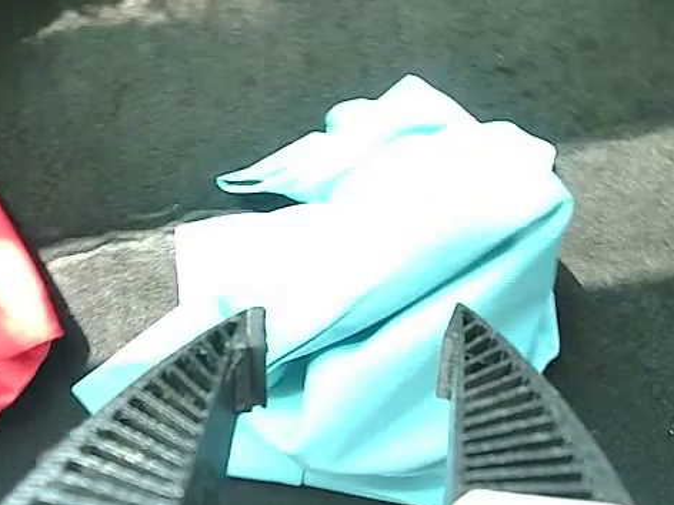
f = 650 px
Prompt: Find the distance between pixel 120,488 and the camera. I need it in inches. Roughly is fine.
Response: 3 in

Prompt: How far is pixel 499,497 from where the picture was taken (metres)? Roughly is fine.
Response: 0.08 m

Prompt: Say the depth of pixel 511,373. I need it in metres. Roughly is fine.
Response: 0.11 m

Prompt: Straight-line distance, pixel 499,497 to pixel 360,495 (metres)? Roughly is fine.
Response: 0.24 m

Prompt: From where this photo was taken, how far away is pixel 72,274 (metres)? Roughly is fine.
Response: 0.32 m

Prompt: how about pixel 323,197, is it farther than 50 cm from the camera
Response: no

